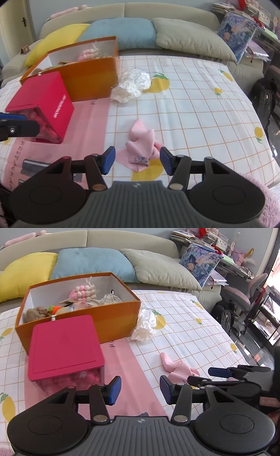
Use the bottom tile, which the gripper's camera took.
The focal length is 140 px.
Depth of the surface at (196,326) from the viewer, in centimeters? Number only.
50.4

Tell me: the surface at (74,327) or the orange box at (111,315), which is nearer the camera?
surface at (74,327)

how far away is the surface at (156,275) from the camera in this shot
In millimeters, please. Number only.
618

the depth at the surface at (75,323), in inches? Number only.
8.6

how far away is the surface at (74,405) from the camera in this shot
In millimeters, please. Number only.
71

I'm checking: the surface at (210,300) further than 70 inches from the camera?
No

